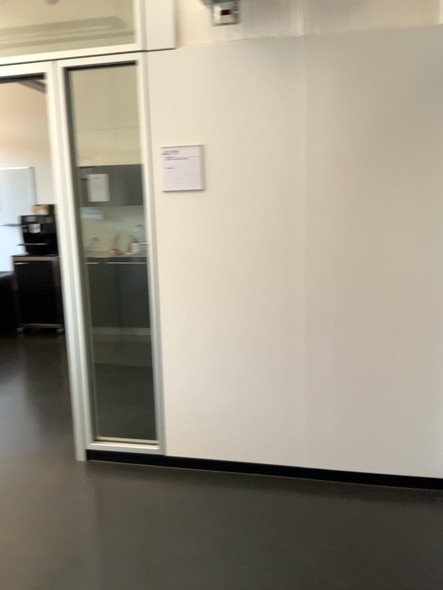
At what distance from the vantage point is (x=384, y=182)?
2.29m

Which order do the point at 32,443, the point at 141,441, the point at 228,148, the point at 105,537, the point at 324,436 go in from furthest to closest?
the point at 32,443
the point at 141,441
the point at 324,436
the point at 228,148
the point at 105,537

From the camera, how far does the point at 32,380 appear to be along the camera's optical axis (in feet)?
14.1

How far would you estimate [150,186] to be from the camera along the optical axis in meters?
2.51

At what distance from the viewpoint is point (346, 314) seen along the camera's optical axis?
2.44 m

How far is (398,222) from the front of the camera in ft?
7.57

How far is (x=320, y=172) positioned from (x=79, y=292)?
1.38 m

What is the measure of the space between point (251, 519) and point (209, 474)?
0.43 meters

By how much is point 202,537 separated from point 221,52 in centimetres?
218

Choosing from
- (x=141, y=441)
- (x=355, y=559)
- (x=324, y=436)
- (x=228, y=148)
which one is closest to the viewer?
(x=355, y=559)

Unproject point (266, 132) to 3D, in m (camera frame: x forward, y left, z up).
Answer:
(2.36, -0.21, 0.76)

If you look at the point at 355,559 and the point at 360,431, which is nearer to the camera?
the point at 355,559

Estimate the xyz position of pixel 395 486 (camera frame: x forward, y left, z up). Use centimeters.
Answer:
(251, -86, -95)

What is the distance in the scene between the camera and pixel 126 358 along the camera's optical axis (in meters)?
4.74

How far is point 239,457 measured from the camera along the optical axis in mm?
2697

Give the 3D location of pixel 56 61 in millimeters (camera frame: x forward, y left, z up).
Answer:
(2527, 827, 1166)

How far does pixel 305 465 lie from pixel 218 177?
1528 millimetres

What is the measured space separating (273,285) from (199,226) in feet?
1.53

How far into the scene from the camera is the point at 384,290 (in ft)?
7.80

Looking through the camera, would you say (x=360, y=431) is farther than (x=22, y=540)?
Yes

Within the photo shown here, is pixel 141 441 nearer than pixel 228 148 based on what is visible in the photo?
No

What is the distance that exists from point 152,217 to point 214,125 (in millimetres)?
535

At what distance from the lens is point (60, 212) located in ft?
8.66
